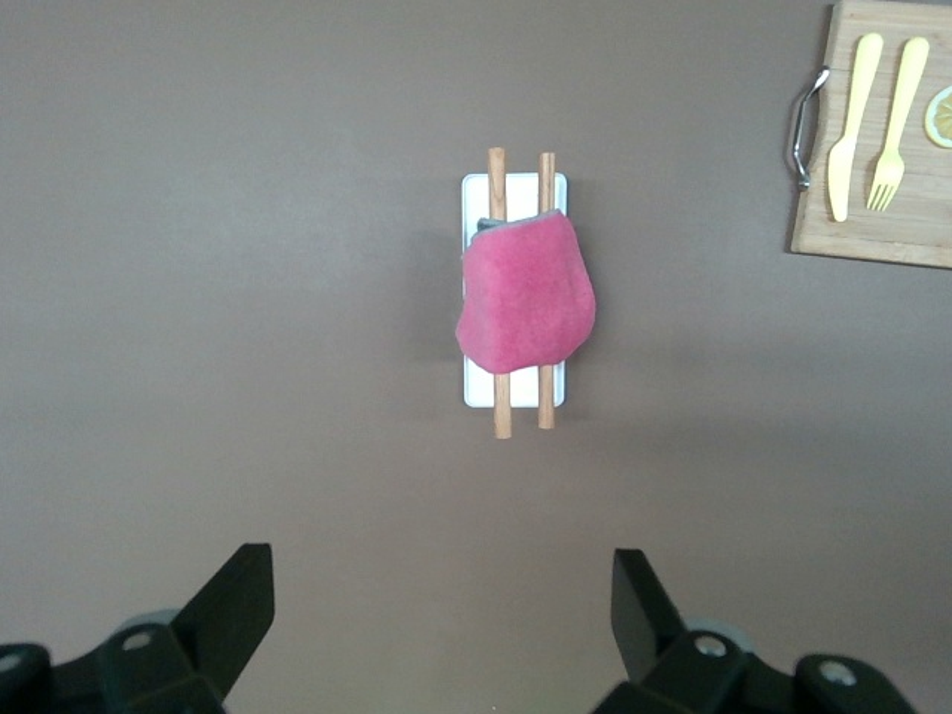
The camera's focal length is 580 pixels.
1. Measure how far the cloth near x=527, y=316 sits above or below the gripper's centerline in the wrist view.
Up 0.073 m.
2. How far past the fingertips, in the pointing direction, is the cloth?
0.331 m.
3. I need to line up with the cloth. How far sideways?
Right 0.049 m.
